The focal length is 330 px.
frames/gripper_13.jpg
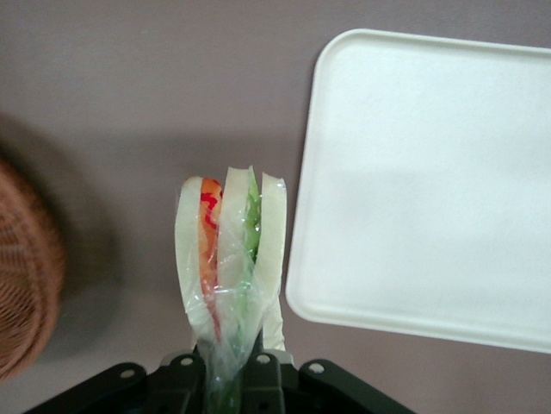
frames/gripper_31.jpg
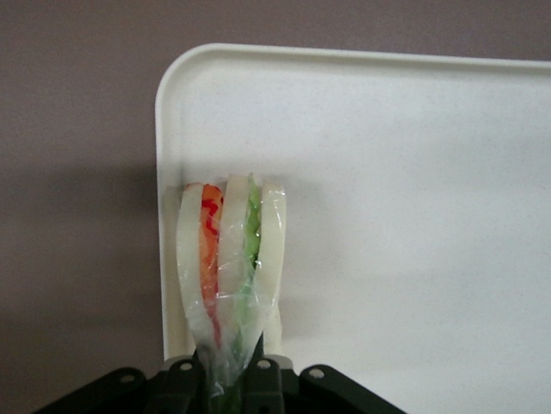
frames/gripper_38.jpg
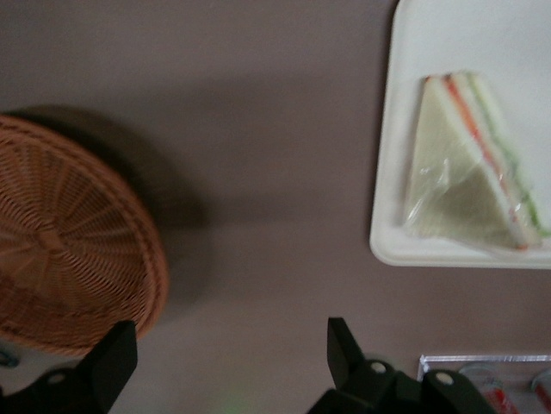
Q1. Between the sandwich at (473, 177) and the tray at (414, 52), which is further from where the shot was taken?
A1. The sandwich is more distant.

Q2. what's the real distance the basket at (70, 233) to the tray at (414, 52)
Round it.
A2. I'd say 39 centimetres.

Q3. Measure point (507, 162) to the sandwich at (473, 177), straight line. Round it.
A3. About 3 centimetres apart.

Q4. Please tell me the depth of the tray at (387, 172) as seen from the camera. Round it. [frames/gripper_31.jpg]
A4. The tray at (387, 172) sits about 20 centimetres away.

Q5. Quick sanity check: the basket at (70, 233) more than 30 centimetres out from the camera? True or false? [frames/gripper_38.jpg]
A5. True.

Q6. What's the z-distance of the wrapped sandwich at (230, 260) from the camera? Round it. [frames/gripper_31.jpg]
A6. It's 14 centimetres away.

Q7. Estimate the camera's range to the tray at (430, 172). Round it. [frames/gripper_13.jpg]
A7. 29 centimetres from the camera.

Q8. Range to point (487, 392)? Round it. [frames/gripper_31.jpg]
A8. 23 centimetres.

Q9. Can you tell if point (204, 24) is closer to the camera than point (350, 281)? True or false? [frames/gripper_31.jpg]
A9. True.

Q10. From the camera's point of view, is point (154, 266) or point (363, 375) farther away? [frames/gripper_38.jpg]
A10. Probably point (154, 266).

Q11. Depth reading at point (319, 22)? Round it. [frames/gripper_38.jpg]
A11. Roughly 27 centimetres from the viewpoint.

